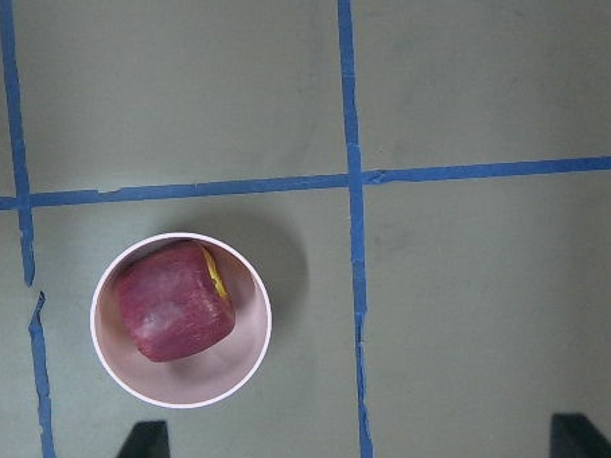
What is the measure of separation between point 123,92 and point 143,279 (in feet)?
0.457

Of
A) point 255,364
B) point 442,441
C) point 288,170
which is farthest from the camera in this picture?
point 442,441

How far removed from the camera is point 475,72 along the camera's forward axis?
45.8 cm

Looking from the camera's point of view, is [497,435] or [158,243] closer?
[158,243]

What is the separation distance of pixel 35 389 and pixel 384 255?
11.14 inches

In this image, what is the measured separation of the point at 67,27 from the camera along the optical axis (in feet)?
1.452

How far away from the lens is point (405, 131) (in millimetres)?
462

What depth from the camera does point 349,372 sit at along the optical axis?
0.486m

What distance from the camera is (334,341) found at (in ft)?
1.582

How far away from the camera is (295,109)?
457mm

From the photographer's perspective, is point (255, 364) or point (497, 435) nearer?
point (255, 364)

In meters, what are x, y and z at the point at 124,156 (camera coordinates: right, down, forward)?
(-0.133, -0.053, 0.457)

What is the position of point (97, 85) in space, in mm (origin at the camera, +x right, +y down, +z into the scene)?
(-150, -104, 449)

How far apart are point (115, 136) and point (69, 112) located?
37 millimetres

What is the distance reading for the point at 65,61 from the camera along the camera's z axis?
1.462 ft

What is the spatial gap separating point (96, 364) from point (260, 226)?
16.3cm

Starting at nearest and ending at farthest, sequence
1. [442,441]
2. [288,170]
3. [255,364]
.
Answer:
1. [255,364]
2. [288,170]
3. [442,441]

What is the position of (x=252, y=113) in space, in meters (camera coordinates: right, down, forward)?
(-0.039, -0.084, 0.456)

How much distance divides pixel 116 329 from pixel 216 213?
0.108m

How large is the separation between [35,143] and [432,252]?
0.998 feet

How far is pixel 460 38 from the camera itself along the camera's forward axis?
0.454 meters

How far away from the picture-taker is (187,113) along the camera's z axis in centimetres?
45.4
